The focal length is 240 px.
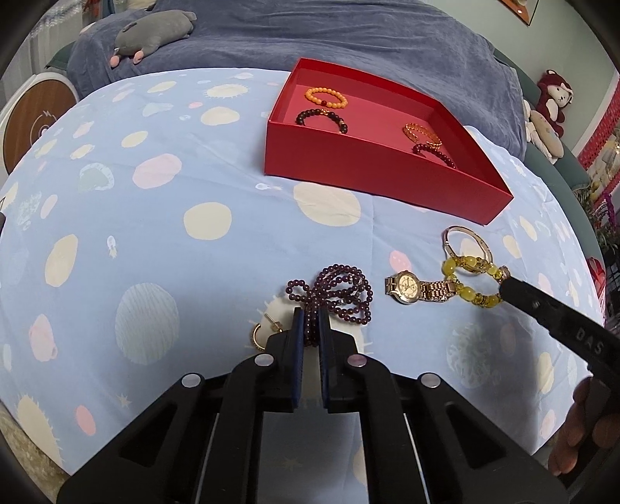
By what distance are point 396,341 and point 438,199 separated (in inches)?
5.27

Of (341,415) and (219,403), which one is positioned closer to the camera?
(219,403)

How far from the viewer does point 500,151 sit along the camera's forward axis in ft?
1.320

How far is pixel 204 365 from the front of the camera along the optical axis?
0.345ft

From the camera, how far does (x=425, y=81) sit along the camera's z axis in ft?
2.506

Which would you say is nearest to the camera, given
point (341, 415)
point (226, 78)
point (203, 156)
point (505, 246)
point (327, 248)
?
point (341, 415)

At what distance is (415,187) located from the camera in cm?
18.2

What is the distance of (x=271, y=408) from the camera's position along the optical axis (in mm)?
64

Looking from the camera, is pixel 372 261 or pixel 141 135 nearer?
pixel 372 261

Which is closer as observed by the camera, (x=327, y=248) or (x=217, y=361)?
(x=217, y=361)

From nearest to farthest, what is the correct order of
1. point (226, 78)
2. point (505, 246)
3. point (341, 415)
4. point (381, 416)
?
point (381, 416) < point (341, 415) < point (505, 246) < point (226, 78)

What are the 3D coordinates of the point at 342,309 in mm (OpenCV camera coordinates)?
(19, 33, 135)

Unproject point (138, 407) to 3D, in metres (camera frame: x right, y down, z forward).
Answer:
(-0.092, 0.083, 0.082)

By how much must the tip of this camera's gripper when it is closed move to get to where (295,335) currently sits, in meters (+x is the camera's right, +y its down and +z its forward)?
(-0.006, 0.000, -0.037)

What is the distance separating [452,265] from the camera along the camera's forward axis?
0.167 metres

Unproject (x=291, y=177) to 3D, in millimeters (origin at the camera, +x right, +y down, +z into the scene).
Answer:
(-15, -60, 184)

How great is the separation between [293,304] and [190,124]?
0.223 m

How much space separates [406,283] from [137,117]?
1.159ft

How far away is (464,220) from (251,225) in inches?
8.07

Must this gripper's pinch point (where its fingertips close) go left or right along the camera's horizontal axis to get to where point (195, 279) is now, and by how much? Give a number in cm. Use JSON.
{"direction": "left", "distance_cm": 6.7}

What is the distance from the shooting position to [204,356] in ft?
0.353

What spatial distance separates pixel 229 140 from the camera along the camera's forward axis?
20.2 cm

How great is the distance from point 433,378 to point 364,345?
67 mm

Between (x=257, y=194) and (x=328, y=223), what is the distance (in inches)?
2.25

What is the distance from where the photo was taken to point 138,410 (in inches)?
3.17

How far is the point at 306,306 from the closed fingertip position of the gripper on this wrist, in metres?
0.006

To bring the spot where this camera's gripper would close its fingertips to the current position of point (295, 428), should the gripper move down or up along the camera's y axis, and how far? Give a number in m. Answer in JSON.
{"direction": "down", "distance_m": 0.055}
